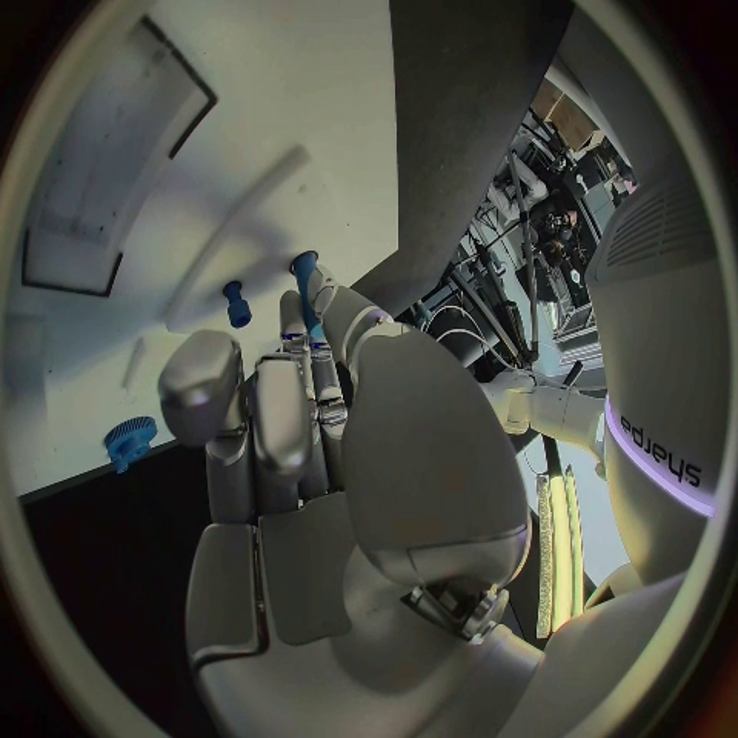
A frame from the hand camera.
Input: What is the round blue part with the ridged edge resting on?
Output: The white tabletop
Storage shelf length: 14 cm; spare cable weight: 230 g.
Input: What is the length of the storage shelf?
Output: The storage shelf is 14 cm long.
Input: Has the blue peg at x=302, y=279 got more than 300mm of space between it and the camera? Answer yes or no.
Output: No
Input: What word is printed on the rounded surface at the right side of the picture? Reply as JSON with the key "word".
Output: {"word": "sharpa"}
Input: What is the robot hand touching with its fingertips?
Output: A blue peg-like part
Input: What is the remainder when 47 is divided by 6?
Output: The remainder is 5.
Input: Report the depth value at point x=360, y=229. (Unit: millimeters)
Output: About 152mm
